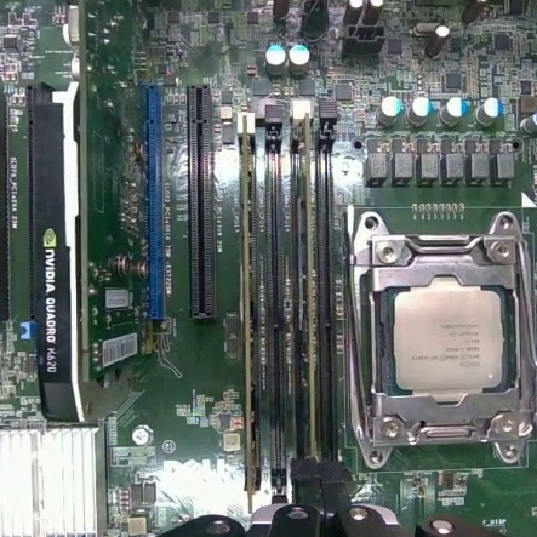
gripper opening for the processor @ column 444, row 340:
1.7 in
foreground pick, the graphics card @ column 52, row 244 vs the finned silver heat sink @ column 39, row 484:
The graphics card
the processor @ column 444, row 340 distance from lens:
7.4 in
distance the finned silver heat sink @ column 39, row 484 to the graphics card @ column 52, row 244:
4.2 in
